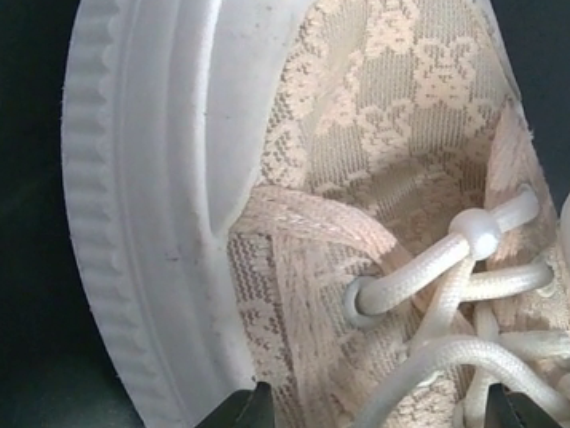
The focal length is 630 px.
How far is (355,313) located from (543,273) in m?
0.043

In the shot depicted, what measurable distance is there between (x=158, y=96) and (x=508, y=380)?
7.6 cm

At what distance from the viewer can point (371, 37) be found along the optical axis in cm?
11.8

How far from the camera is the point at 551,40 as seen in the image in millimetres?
215

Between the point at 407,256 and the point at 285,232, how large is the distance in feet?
0.082

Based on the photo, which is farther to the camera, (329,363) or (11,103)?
(11,103)

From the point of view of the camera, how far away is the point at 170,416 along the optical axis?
0.120 m

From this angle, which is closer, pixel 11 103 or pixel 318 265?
pixel 318 265

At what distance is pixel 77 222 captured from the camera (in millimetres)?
122

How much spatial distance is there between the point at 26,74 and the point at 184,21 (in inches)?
1.76

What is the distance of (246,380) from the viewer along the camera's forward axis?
0.340 feet

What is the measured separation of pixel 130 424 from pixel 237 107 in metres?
0.075

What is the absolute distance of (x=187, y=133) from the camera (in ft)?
0.326

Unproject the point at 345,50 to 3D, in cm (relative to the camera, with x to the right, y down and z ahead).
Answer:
(1.1, -3.0, 11.3)

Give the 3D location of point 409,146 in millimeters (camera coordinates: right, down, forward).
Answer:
(27, -15, 134)

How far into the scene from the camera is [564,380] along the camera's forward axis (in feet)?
0.371

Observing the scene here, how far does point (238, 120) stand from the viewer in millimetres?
99

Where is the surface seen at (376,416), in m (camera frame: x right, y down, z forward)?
(0.015, 0.034, 0.104)

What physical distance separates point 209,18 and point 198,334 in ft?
0.164

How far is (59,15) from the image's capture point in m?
0.132

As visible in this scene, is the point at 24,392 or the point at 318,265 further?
the point at 24,392
